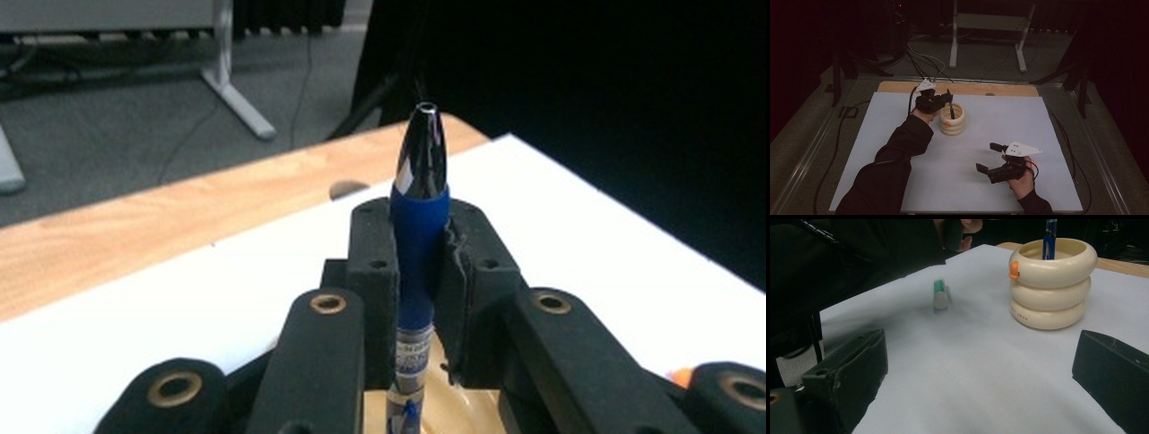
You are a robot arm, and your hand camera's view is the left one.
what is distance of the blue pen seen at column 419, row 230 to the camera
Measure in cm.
9.2 cm
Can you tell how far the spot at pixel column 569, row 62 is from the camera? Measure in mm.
1100 mm
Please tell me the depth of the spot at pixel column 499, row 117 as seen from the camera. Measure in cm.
129.0 cm
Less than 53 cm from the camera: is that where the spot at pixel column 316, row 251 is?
Yes
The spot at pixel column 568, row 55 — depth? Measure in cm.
110.2 cm
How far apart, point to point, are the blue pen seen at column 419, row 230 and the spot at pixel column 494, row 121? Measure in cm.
129.2 cm
